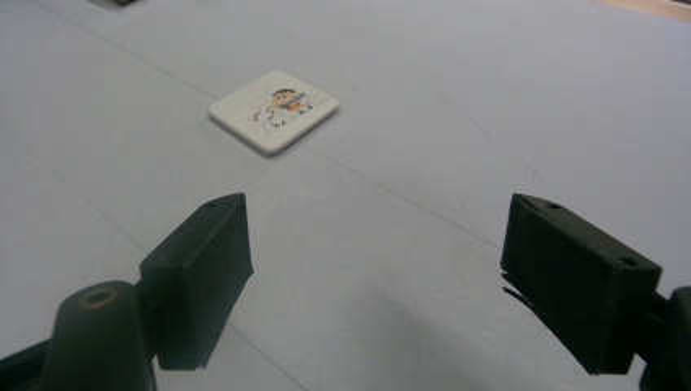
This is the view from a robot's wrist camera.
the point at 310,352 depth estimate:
13.2 centimetres.
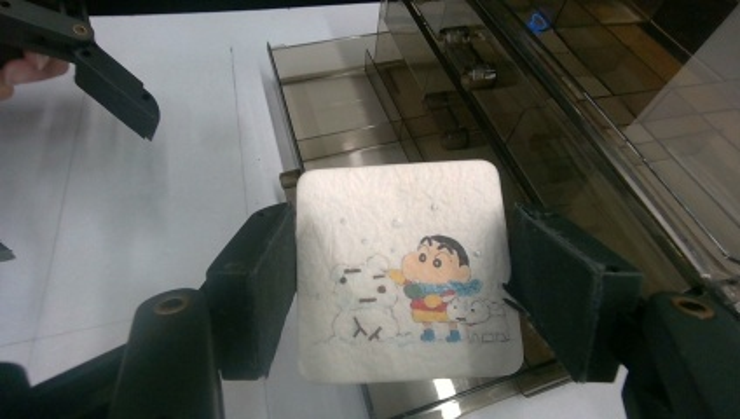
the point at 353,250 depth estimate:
8.7 centimetres.
